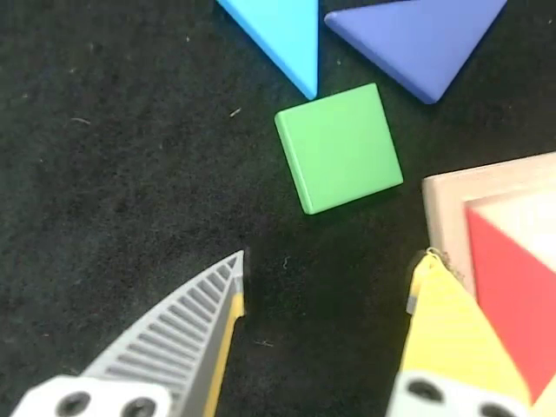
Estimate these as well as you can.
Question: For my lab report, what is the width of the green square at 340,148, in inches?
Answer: 1.4 inches.

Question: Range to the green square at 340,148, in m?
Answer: 0.131 metres.

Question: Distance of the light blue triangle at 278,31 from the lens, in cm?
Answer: 12.5 centimetres.

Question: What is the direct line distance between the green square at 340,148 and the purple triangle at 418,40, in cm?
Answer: 4.4 centimetres.

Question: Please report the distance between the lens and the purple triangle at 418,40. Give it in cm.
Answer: 13.1 centimetres.

